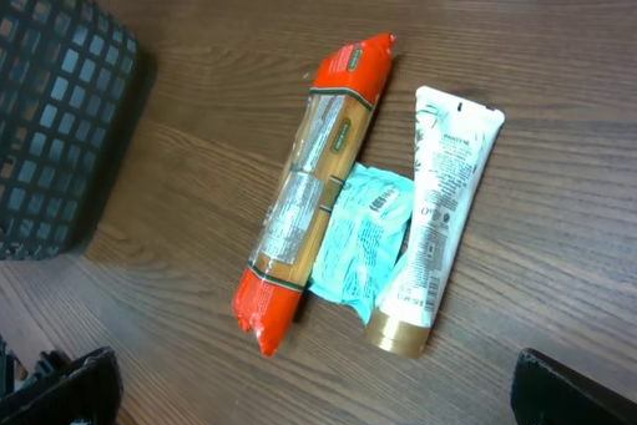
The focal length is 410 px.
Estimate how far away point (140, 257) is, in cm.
53.4
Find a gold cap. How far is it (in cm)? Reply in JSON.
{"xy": [397, 335], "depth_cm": 30.1}
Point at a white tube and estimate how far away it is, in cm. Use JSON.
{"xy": [458, 125], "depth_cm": 31.6}
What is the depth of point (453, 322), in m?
0.32
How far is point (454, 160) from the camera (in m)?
0.31
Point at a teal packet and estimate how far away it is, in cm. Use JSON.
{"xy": [372, 212], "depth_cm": 34.8}
